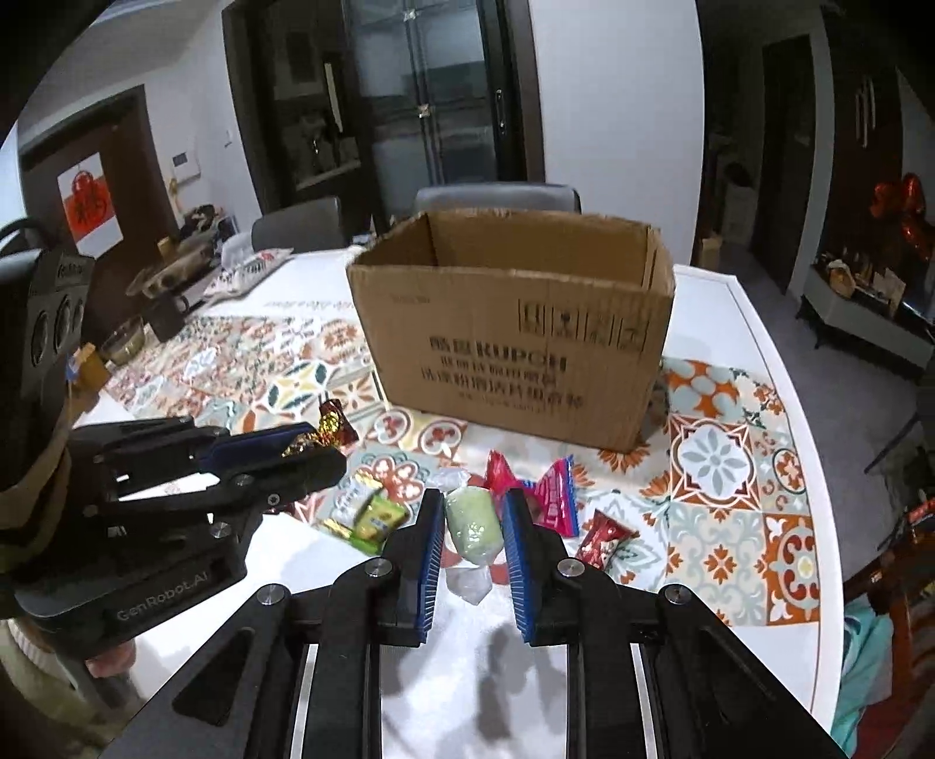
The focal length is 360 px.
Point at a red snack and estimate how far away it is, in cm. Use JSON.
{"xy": [605, 533], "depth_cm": 21.5}
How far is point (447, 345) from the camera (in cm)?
26.2
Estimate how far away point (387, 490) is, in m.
0.282
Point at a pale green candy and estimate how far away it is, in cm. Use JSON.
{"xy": [472, 520], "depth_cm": 11.5}
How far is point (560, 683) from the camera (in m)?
0.164
